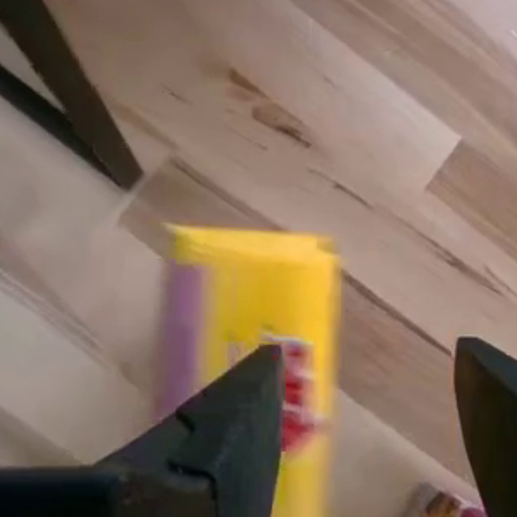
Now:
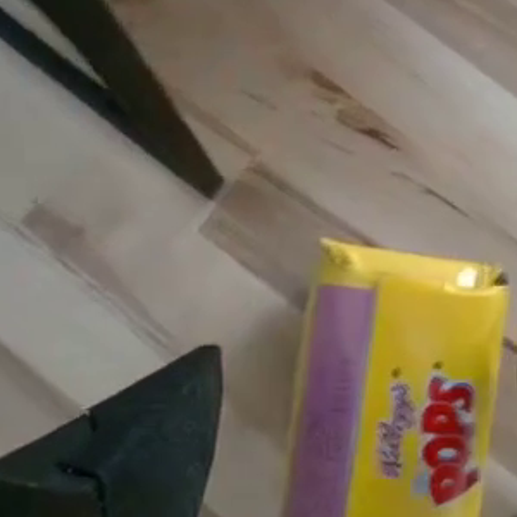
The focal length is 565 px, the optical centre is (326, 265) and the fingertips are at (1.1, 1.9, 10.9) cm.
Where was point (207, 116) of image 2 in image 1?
[128, 110]
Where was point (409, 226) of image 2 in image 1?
[321, 219]
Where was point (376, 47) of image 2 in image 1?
[292, 51]
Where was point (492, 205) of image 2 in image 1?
[398, 201]
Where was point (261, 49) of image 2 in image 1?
[181, 48]
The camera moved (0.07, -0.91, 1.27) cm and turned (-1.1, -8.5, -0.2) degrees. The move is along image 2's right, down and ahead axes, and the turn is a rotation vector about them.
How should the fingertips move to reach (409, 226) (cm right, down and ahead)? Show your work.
In image 1: (321, 219)
Lens distortion: small
Without the rotation = (321, 219) rotated by (1.1, 8.5, 0.2) degrees = (406, 208)
Parallax in y = 208 − 226 = -18 px
Pixels from centre = 208 − 265 = -57 px
Depth = (focal length × move down − pixels from centre × move ahead) / parallax = (565 × (-0.91) − (-57) × 1.27) / (-18) = (-514.15 − (-72.39)) / (-18) = -441.76 / (-18) = 24.5 cm
Right of the camera = (x − centre x) × depth / focal length = (409 − 326) × 24.5 / 565 = 3.6 cm
Down from the camera = (y − centre y) × depth / focal length = (226 − 265) × 24.5 / 565 = -1.7 cm
Offset = (right, down, depth) − fingertips = (3.6, -1.7, 24.5) − (1.1, 1.9, 10.9) = (2.5, -3.6, 13.6) cm
Between the fingers? no
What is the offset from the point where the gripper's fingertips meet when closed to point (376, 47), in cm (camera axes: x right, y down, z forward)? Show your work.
In image 1: (292, 51)
Lens distortion: small
Without the rotation = (292, 51) rotated by (1.1, 8.5, 0.2) degrees = (377, 38)
Parallax in y = 38 − 47 = -9 px, too small to triangulate
Depth ≈ 24.9 cm
Right of the camera = (x − centre x) × depth / focal length = (376 − 326) × 24.9 / 565 = 2.2 cm
Down from the camera = (y − centre y) × depth / focal length = (47 − 265) × 24.9 / 565 = -9.6 cm
Offset = (right, down, depth) − fingertips = (2.2, -9.6, 24.9) − (1.1, 1.9, 10.9) = (1.1, -11.5, 14.0) cm
Between the fingers? no
